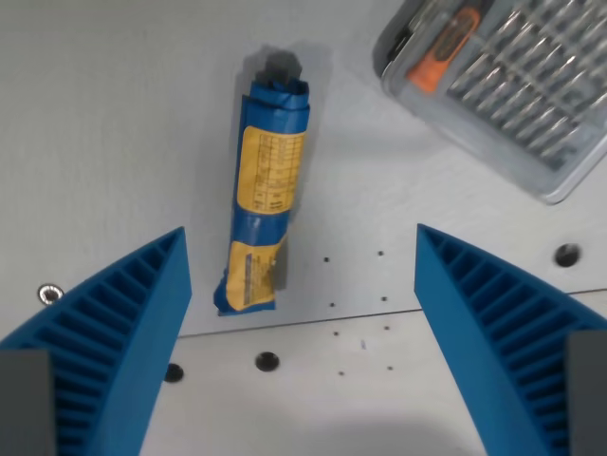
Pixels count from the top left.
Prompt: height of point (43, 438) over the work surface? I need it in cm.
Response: Its height is 26.9 cm.

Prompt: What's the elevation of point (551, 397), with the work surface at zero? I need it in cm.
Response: It's 26.0 cm up.

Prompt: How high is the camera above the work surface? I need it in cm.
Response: It's 33.2 cm up.

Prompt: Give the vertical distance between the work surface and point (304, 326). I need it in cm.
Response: Its height is 0.0 cm.

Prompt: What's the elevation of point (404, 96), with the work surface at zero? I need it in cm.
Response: It's 1.9 cm up.

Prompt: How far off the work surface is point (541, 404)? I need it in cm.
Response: It's 26.1 cm up.

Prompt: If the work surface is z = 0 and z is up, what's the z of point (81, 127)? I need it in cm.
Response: It's 0.0 cm up.

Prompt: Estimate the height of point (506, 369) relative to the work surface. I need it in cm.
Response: It's 25.2 cm up.

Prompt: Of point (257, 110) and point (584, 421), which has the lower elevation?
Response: Point (257, 110) is lower.

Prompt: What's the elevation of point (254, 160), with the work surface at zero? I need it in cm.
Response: It's 3.1 cm up.

